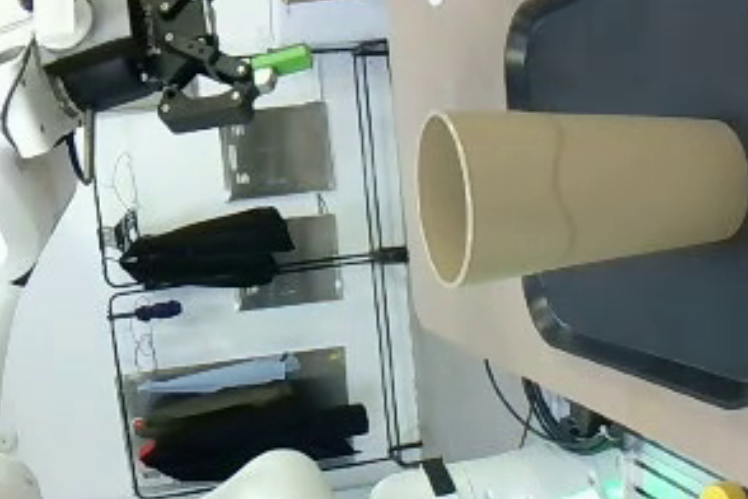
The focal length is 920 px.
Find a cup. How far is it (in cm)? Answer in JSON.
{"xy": [522, 192], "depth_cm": 40.3}
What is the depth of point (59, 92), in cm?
56.4
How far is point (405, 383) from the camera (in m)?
4.28
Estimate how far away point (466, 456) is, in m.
3.78
